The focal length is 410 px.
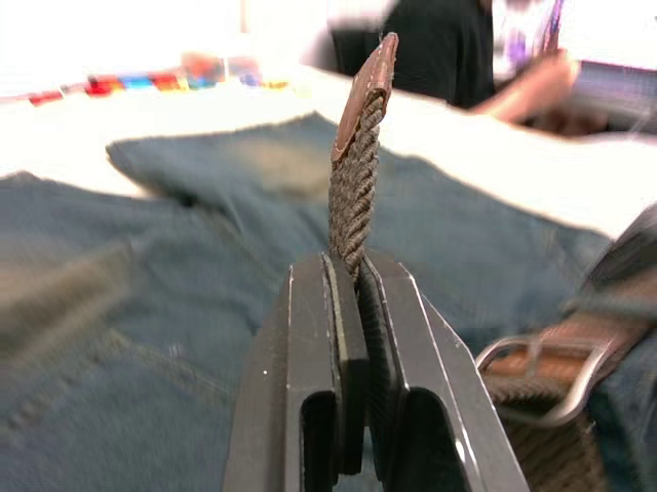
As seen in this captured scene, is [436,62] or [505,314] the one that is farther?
[436,62]

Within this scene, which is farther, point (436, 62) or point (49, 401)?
point (436, 62)

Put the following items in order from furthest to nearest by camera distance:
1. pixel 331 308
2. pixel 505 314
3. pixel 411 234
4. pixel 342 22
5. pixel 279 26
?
1. pixel 342 22
2. pixel 279 26
3. pixel 411 234
4. pixel 505 314
5. pixel 331 308

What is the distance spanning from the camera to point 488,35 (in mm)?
885

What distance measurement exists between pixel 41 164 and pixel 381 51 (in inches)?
17.24

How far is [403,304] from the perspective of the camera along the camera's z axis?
70 millimetres

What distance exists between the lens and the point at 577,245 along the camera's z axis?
335 mm

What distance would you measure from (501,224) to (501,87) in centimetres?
71.9

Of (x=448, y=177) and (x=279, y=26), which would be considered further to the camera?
(x=279, y=26)

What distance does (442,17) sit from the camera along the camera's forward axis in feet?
2.831

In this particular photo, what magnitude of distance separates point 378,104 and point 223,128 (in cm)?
48.3

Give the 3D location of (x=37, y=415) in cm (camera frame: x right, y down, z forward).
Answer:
(-13.3, 7.9, 18.6)

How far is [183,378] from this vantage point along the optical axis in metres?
0.206

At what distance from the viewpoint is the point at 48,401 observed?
0.192m

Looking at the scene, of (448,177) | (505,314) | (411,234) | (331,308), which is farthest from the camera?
(448,177)

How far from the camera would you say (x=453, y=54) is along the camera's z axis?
886mm

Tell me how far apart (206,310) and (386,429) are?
0.200m

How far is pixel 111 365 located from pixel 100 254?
91 millimetres

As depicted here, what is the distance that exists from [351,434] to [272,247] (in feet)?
0.759

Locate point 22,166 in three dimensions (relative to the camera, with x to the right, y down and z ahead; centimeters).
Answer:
(-30.7, -7.8, 40.7)

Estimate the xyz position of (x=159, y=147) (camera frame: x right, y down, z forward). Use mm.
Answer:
(-181, -105, 439)

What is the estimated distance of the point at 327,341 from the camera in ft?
0.211

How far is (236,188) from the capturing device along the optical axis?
0.355 metres
